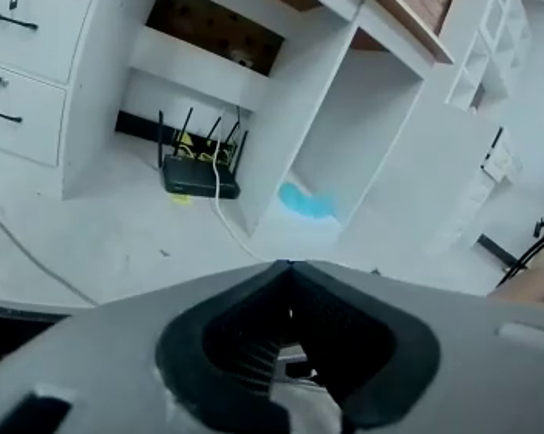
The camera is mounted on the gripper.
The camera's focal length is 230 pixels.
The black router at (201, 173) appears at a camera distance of 78.8cm.
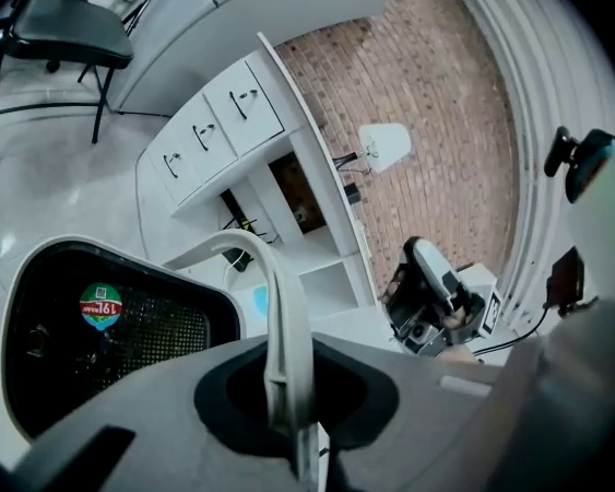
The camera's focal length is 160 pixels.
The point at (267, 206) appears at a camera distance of 100.5cm.
